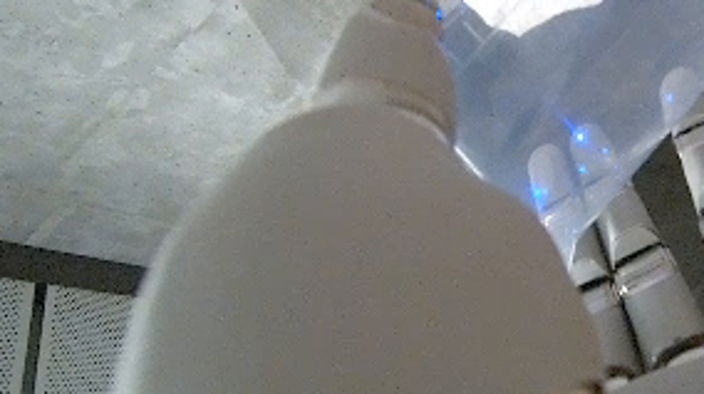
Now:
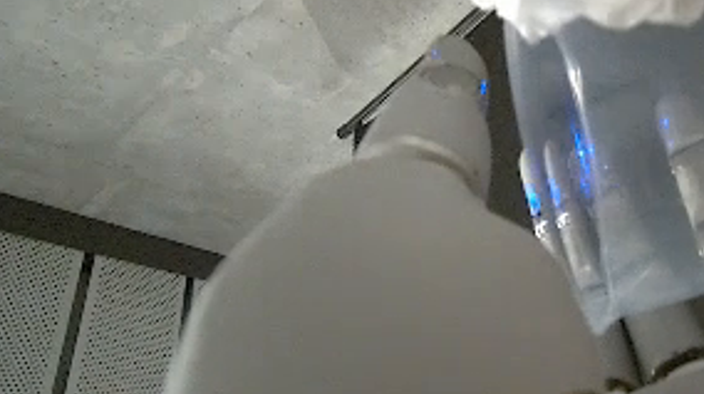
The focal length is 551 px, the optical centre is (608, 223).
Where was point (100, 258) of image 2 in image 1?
[53, 289]
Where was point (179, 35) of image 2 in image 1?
[122, 55]
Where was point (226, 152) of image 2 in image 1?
[178, 169]
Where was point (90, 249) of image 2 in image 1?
[40, 279]
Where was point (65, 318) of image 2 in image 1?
[22, 352]
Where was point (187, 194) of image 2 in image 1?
[139, 215]
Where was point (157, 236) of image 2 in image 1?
[110, 260]
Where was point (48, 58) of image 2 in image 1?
out of view
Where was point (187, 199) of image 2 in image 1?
[139, 220]
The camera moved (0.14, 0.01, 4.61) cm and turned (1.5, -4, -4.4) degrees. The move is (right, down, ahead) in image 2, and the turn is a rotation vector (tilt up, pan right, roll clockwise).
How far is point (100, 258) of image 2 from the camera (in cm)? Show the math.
Match in image 1: (53, 289)
Lens distortion: small
Corrected for the turn = (53, 289) rotated by (-1.5, 4, 4.4) degrees = (121, 260)
Shift in x = 121 - 100 = 21 px
Pixels from centre = 121 - 608 = -487 px
Depth = (focal length × move right - pixels from centre × move ahead) / shift = (551 × 0.14 - (-487) × 4.61) / 21 = (77.14 - (-2245.07)) / 21 = 2322.21 / 21 = 110.6 cm
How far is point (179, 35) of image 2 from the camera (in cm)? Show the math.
Match in image 1: (122, 55)
Lens distortion: small, but non-square pixels can throw off triangulation
Depth ≈ 88.0 cm
